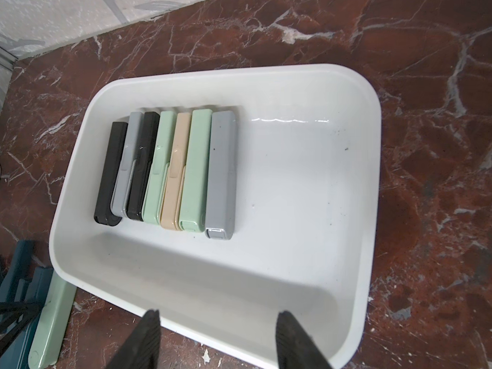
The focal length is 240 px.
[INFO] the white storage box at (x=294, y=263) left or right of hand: right
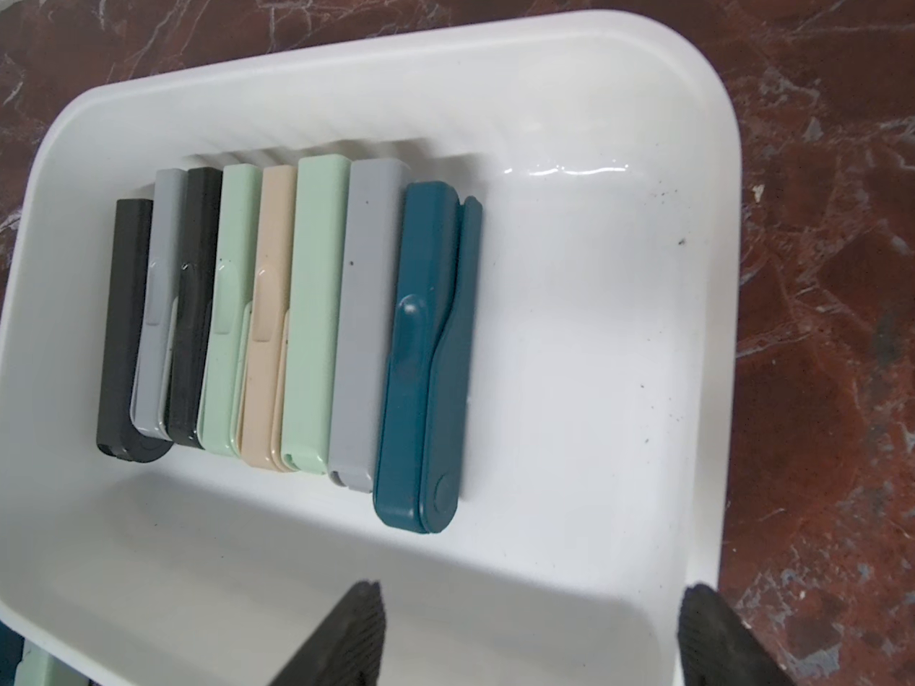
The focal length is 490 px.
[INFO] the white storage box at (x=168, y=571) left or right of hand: left
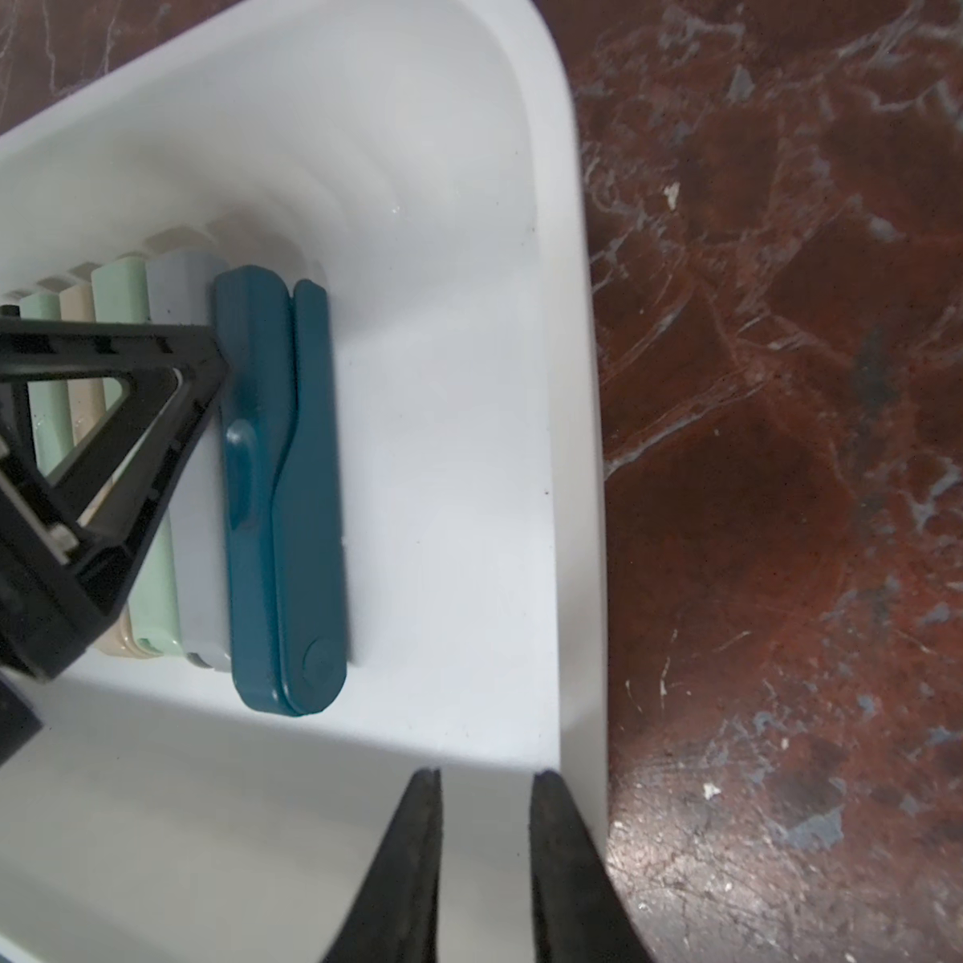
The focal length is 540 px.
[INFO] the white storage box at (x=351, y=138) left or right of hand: left
